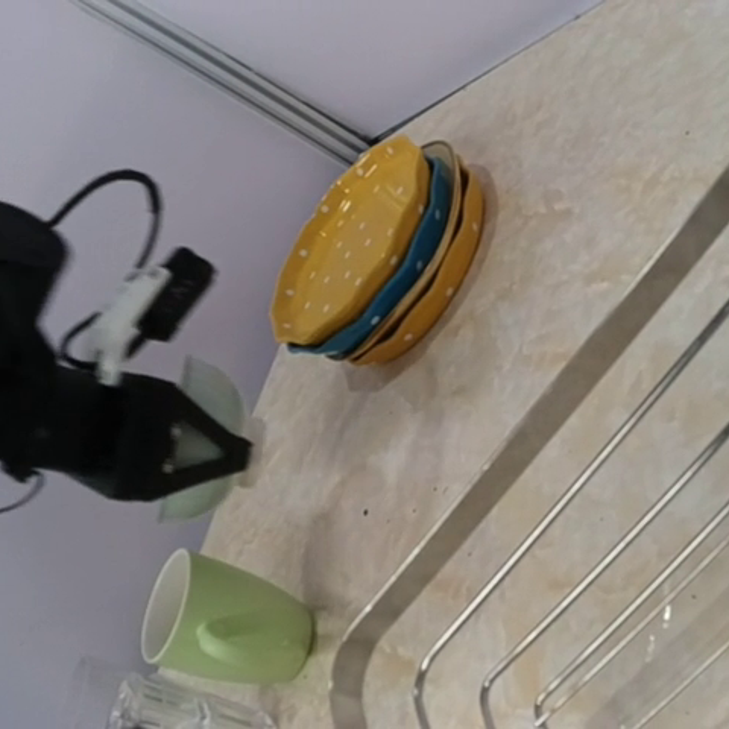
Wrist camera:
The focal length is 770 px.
Let's figure out how wide the pale green mug at (217, 623) is. (Unit: centimeters)
Answer: 7.4 centimeters
Say the depth of the pale green mug at (217, 623). (Unit: centimeters)
Answer: 47.2 centimeters
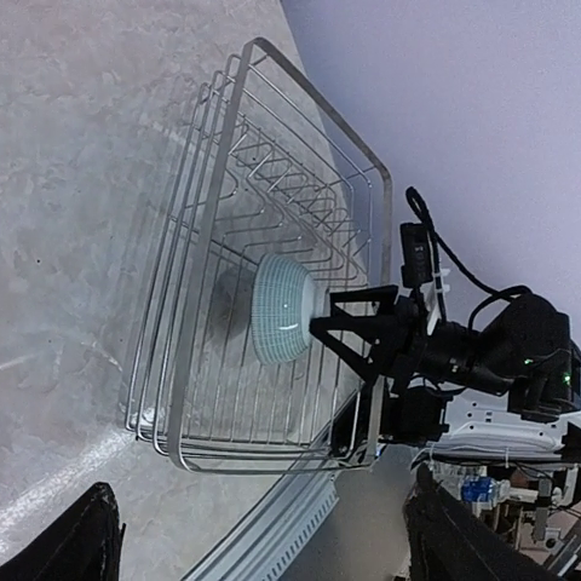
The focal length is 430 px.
Say the depth of the dish rack at (277, 176). (Unit: centimeters)
Answer: 56.0 centimeters
